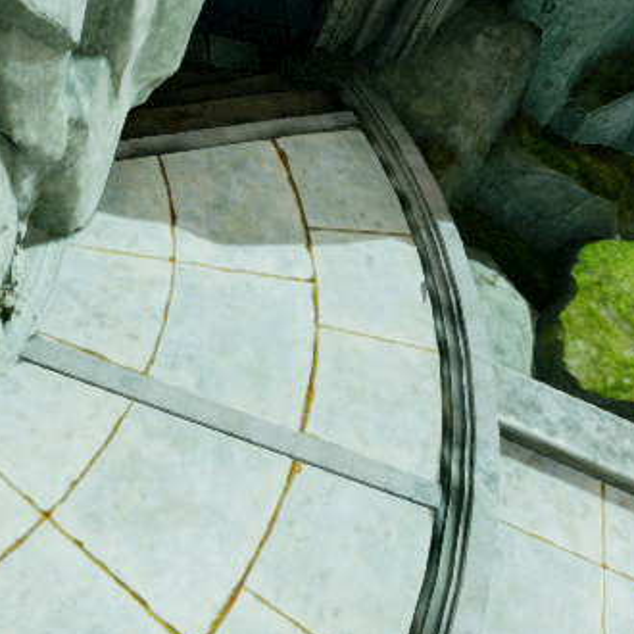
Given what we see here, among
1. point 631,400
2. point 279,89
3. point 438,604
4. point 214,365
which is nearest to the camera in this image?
point 438,604

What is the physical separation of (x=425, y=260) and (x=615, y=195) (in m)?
3.08

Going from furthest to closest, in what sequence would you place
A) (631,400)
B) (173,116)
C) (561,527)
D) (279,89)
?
(279,89)
(631,400)
(173,116)
(561,527)

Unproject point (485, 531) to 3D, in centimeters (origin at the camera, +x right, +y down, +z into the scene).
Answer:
(131, 175, 523)

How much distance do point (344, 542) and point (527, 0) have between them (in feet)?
19.8

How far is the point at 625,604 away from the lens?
5.69 meters

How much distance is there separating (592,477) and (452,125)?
430 centimetres

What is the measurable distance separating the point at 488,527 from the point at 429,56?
5.43 m

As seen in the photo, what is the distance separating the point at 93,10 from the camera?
12.3 ft

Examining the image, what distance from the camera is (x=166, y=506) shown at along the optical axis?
448cm

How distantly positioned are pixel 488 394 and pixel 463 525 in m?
1.32

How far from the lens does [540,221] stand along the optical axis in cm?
879

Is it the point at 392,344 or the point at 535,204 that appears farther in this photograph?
the point at 535,204

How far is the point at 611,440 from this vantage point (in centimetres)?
636

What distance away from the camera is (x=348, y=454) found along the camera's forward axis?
5306 mm

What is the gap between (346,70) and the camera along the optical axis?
8152mm

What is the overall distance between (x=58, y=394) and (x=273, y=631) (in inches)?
95.1

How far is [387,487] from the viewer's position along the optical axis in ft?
17.3

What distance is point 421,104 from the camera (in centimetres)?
802

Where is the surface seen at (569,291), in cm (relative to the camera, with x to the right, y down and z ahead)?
(300, -28, 833)

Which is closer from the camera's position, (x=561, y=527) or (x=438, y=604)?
(x=438, y=604)

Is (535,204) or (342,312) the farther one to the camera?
(535,204)

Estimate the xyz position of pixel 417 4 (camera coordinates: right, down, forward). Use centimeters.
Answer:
(105, -349, 747)
